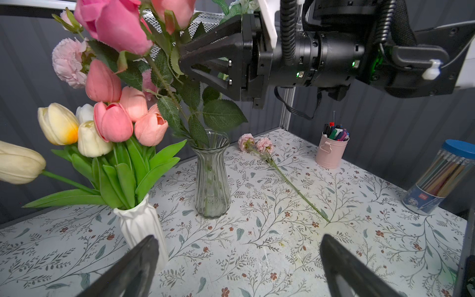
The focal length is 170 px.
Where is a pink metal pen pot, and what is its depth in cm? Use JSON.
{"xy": [330, 151], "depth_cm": 62.2}
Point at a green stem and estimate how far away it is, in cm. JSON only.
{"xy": [45, 172], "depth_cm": 18.8}
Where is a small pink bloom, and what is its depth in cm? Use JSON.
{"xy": [70, 48], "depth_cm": 25.6}
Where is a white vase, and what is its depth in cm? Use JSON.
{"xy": [139, 219], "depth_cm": 27.3}
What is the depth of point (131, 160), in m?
0.23
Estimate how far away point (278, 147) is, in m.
0.78
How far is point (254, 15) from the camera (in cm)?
17.0
